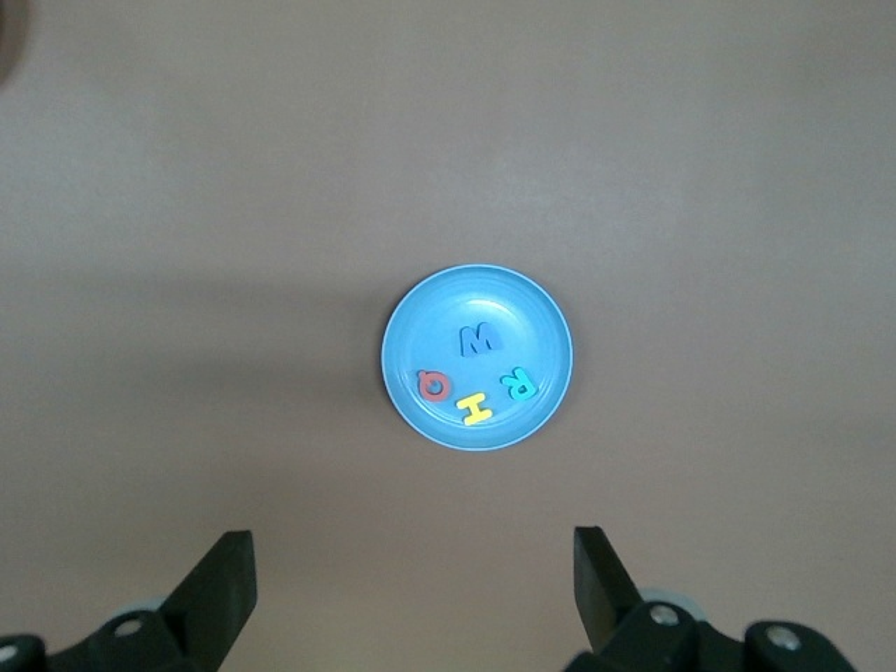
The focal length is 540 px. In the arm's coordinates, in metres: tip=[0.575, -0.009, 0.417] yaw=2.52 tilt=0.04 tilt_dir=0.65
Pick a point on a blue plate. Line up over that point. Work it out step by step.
Blue plate: at (422, 329)
Where the gripper would land: (441, 333)
Gap right in the picture ~ -0.021 m
Gap up in the picture ~ 0.005 m
Picture right, in the arm's axes = (cos(yaw), sin(yaw)) = (cos(2.52), sin(2.52)) = (-0.813, 0.582)
Picture up, in the arm's axes = (-sin(yaw), cos(yaw)) = (-0.582, -0.813)
Move = gap right * picture right + gap up * picture up = -0.021 * (-0.813, 0.582) + 0.005 * (-0.582, -0.813) = (0.014, -0.016) m
Target = tip + move = (0.575, -0.009) + (0.014, -0.016) = (0.589, -0.025) m
Distance to move = sqrt(0.014**2 + (-0.016)**2) = 0.021 m
Lined up before moving (within 0.02 m)? 0.021 >= 0.02, so no
